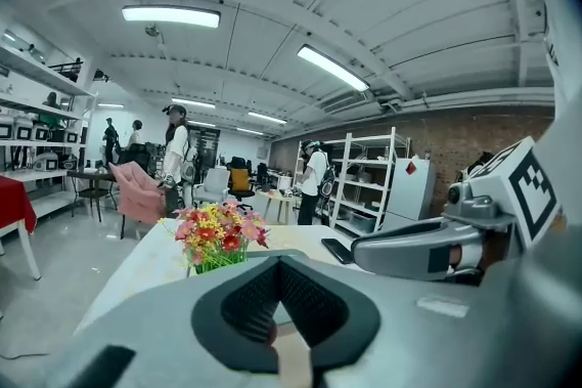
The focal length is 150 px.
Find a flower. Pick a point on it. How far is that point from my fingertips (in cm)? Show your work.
Where the fingertips would meet: pixel (285, 254), depth ≈ 11.0 cm
Flower: pixel (217, 231), depth ≈ 21.8 cm
Ahead = object depth − fingertip depth = 21.8 − 11.0 = 10.8 cm
Right of the fingertips ≈ -9.4 cm
Down from the fingertips ≈ 2.0 cm
Distance = √(ahead² + right² + down²) = √(10.8² + (-9.4)² + 2.0²) = 14.5 cm
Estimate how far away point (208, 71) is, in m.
2.56
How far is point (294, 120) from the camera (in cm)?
516.7
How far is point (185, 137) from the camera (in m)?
1.45
